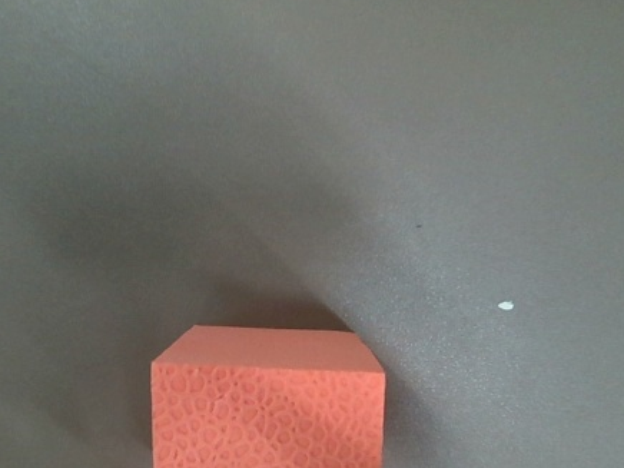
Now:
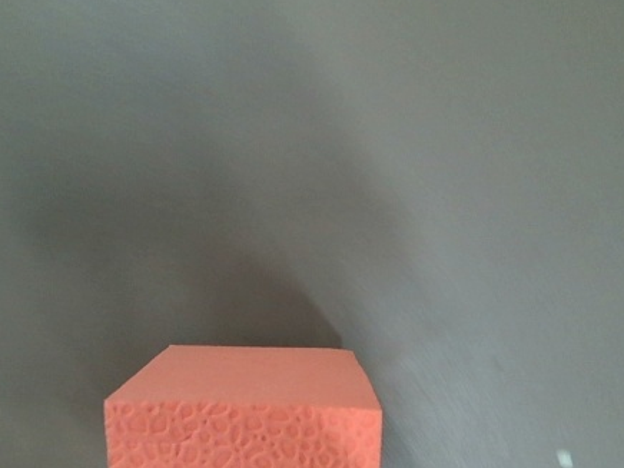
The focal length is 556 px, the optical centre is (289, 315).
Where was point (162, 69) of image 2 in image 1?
[27, 11]
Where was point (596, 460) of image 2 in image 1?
[531, 294]
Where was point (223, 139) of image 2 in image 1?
[100, 65]
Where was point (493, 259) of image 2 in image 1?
[383, 119]
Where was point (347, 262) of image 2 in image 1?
[244, 155]
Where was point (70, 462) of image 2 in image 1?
[33, 408]
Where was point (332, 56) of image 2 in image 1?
out of view
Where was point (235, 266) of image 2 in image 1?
[140, 185]
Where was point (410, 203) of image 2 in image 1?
[290, 84]
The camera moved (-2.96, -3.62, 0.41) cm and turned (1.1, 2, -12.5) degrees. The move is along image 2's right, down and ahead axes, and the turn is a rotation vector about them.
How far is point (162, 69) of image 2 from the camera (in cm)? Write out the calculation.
Same point in image 1: (27, 11)
Lens distortion: small
With the camera's turn undone = (27, 11) rotated by (-1.1, -2, 12.5) degrees = (78, -31)
Parallax in y = -31 - 69 = -100 px
Pixels from centre = -31 - 315 = -346 px
Depth = (focal length · move down - pixels from centre · move ahead) / parallax = (556 · (-3.62) - (-346) · 0.41) / (-100) = (-2012.72 - (-141.86)) / (-100) = -1870.86 / (-100) = 18.7 cm
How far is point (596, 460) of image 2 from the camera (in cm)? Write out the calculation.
Same point in image 1: (531, 294)
Lens distortion: small
With the camera's turn undone = (531, 294) rotated by (-1.1, -2, 12.5) degrees = (506, 355)
Parallax in y = 355 - 460 = -105 px
Pixels from centre = 355 - 315 = 40 px
Depth = (focal length · move down - pixels from centre · move ahead) / parallax = (556 · (-3.62) - 40 · 0.41) / (-105) = (-2012.72 - 16.4) / (-105) = -2029.12 / (-105) = 19.3 cm
